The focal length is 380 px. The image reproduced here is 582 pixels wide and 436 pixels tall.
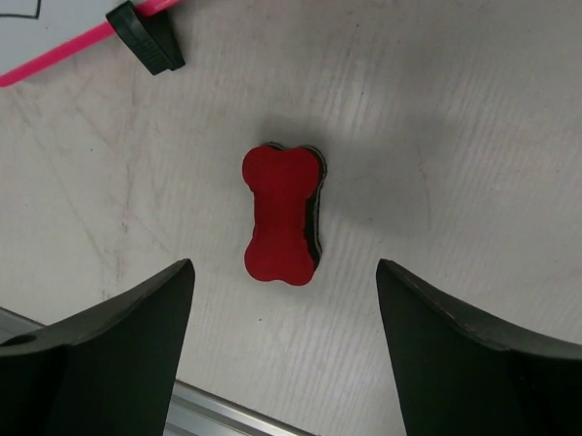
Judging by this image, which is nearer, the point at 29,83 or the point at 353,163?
the point at 353,163

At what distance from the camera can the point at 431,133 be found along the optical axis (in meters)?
0.179

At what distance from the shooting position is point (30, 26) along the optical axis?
0.175 metres

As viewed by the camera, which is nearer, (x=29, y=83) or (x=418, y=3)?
(x=418, y=3)

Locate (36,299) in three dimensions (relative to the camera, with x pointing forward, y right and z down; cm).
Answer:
(27.9, -19.0, 6.1)

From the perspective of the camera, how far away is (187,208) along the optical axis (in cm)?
22.3

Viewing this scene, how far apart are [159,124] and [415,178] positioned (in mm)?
140

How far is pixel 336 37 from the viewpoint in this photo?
6.97 inches

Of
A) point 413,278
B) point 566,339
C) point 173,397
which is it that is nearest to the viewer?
point 413,278

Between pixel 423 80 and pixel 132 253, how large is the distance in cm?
19.6

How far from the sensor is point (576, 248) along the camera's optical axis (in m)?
0.180

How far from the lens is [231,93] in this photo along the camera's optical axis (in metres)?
0.197

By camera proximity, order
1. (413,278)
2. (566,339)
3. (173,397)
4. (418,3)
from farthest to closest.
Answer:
(173,397), (566,339), (418,3), (413,278)

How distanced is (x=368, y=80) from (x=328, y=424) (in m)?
0.212

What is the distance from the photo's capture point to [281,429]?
0.256m

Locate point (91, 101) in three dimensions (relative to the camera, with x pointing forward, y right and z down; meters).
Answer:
(0.218, -0.115, -0.067)

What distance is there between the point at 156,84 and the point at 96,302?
0.159 meters

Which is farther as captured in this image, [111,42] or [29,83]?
[29,83]

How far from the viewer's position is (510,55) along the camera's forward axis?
163mm

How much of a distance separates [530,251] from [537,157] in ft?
0.149

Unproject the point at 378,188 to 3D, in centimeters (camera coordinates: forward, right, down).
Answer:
(19.3, 4.4, -1.5)

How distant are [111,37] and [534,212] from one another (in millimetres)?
232

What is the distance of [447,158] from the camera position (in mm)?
181
